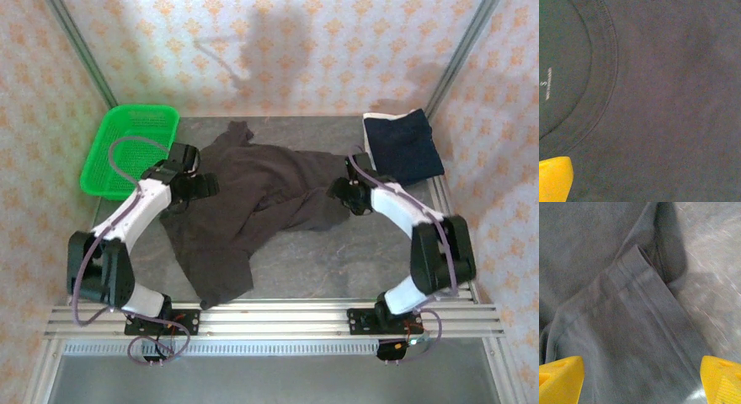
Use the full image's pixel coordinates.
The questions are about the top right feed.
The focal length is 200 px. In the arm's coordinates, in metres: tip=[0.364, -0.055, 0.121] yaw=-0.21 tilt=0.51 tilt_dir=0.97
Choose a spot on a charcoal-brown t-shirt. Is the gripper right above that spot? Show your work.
Charcoal-brown t-shirt: at (698, 67)
Where the gripper would land: (636, 124)
Gap right in the image ≈ 0.066 m
Gap up in the image ≈ 0.058 m
Image right, in the arm's axes = (cos(yaw), sin(yaw)) = (cos(-0.21), sin(-0.21)) = (0.978, -0.208)
Image up, in the arm's axes = (-sin(yaw), cos(yaw)) = (0.208, 0.978)
Move = gap right × image right + gap up × image up = 0.066 × (0.978, -0.208) + 0.058 × (0.208, 0.978) = (0.077, 0.043) m
New position = tip + move = (0.364, -0.055) + (0.077, 0.043) = (0.441, -0.012) m
Distance to move = √(0.077² + 0.043²) = 0.088 m
Lined up (within 0.02 m)? 0.088 ≥ 0.02, so no
